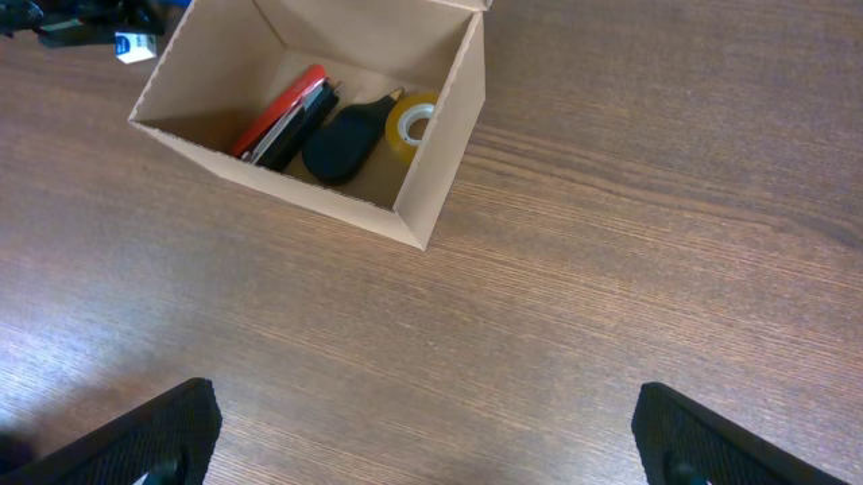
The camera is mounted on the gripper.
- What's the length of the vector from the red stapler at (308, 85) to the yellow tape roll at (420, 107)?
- approx. 9.5 cm
